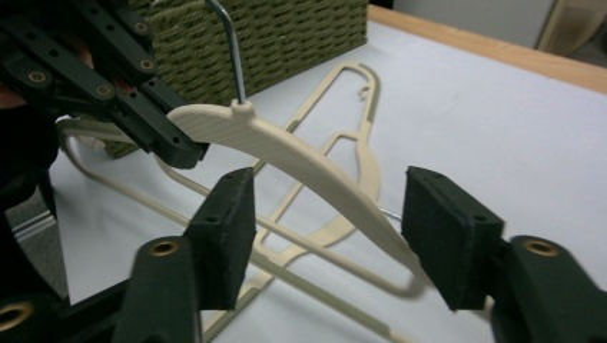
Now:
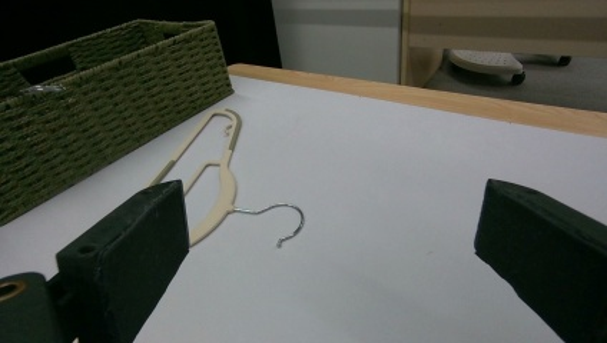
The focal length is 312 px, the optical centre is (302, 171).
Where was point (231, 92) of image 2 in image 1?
[364, 41]
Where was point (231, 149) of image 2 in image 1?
[369, 120]
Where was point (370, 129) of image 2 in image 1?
[571, 132]
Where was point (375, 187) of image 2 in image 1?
[594, 231]
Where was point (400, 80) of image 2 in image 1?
[535, 49]
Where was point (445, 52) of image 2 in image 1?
[605, 18]
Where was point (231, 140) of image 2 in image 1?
[369, 108]
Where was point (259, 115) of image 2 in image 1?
[403, 79]
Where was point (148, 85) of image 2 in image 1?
[280, 20]
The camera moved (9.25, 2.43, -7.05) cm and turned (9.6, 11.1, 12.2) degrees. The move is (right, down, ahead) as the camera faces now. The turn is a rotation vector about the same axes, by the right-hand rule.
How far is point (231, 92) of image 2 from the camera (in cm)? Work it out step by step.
Same point in image 1: (364, 41)
Lens distortion: small
Without the rotation = (364, 41) rotated by (-9.6, -11.1, -12.2) degrees = (280, 97)
Parallax in x = 280 − 231 = 49 px
Pixels from centre = 280 − 302 = -22 px
Depth = (focal length × move right − pixels from centre × move ahead) ÷ parallax = (312 × 9.25 − (-22) × (-7.05)) ÷ 49 = (2886 − 155.1) ÷ 49 = 2730.9 ÷ 49 = 55.7 cm
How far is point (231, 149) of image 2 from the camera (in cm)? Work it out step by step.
Same point in image 1: (369, 120)
Lens distortion: small
Without the rotation = (369, 120) rotated by (-9.6, -11.1, -12.2) degrees = (301, 167)
Parallax in x = 301 − 231 = 70 px
Pixels from centre = 301 − 302 = -1 px
Depth = (focal length × move right − pixels from centre × move ahead) ÷ parallax = (312 × 9.25 − (-1) × (-7.05)) ÷ 70 = (2886 − 7.05) ÷ 70 = 2878.95 ÷ 70 = 41.1 cm
